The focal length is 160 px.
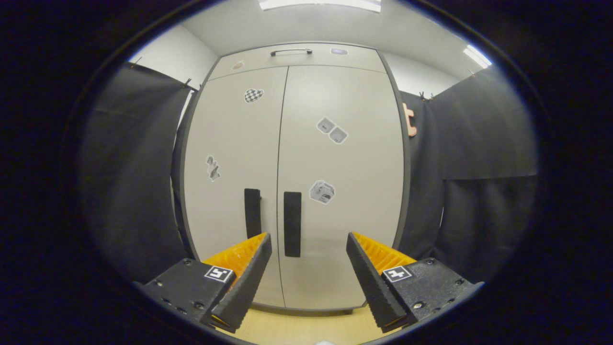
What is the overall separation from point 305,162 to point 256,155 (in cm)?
9.9

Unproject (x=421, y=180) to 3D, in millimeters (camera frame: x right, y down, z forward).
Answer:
(767, 36, 824)

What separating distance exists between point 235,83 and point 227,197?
1.081ft

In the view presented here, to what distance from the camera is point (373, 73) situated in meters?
0.284

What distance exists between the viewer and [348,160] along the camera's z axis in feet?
0.922

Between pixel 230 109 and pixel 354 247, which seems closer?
pixel 354 247

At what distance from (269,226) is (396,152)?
313 millimetres

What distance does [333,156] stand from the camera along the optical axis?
0.283 meters

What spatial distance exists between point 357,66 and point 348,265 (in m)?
0.563

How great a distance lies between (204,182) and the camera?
0.292m

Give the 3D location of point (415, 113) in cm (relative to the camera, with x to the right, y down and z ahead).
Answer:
(81.4, -53.5, 84.8)

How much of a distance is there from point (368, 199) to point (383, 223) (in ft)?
0.239

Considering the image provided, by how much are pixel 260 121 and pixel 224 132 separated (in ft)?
0.291

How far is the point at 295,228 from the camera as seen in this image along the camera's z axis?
264 mm

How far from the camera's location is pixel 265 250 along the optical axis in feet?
0.435

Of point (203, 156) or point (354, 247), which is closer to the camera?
point (354, 247)

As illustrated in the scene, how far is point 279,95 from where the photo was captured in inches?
11.60

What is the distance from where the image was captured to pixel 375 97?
0.278m

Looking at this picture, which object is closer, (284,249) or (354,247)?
(354,247)

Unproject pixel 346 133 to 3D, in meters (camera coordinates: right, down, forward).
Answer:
(0.075, -0.093, 0.281)

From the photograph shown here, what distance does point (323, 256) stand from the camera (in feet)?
0.941
